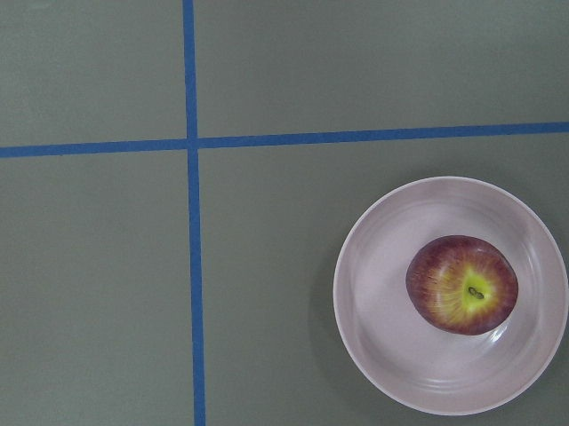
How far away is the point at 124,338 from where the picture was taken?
37.6 centimetres

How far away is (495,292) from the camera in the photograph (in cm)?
30.5

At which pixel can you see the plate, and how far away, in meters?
(373, 266), 0.373 meters

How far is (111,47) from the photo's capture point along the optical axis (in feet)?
1.297

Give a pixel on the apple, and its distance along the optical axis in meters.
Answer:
(461, 285), 0.307 meters

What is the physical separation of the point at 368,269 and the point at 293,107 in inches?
6.53

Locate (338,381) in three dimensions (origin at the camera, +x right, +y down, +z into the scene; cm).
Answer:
(4.8, 15.0, 37.2)

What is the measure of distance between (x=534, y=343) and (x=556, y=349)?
16 mm

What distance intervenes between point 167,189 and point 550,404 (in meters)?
0.399

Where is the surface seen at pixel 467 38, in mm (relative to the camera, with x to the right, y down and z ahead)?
(174, -168, 393)

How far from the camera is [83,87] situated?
39.3 cm

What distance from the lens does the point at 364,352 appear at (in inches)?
14.22

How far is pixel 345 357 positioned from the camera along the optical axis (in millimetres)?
373

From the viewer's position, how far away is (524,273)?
0.369 metres

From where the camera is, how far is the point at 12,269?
1.252 ft

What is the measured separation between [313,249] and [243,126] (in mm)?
133

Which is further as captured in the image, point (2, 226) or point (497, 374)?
point (2, 226)
